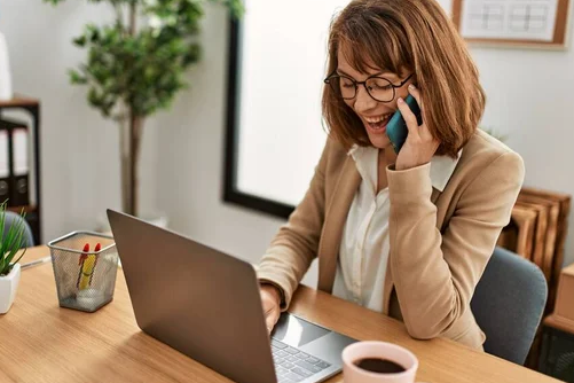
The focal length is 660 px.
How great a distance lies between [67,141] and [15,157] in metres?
0.69

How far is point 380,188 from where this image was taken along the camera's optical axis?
1481 millimetres

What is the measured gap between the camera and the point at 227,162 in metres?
3.29

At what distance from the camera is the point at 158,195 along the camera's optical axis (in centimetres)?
371

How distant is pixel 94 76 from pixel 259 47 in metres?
0.76

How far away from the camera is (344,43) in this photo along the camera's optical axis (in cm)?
130

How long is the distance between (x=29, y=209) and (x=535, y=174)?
6.25 feet

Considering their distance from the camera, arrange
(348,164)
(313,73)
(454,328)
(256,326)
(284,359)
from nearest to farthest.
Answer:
(256,326) → (284,359) → (454,328) → (348,164) → (313,73)

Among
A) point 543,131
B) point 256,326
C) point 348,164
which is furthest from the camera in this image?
point 543,131

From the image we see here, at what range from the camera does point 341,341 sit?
1126 mm

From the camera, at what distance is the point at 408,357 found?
2.73 ft

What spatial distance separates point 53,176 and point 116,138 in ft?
1.27

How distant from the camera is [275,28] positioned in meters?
3.01

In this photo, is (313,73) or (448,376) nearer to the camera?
(448,376)

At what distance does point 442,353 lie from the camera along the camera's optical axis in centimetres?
111

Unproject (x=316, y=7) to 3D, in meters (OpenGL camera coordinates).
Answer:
(0.13, 0.79, -2.83)

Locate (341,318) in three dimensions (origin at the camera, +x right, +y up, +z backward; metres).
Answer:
(0.10, -0.23, -1.23)

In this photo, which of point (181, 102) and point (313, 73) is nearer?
point (313, 73)

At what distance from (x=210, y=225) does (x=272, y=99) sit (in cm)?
79

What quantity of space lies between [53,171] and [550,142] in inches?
88.5

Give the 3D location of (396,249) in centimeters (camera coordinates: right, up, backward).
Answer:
(20, -11, -122)

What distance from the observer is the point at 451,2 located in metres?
2.31

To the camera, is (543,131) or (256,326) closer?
(256,326)
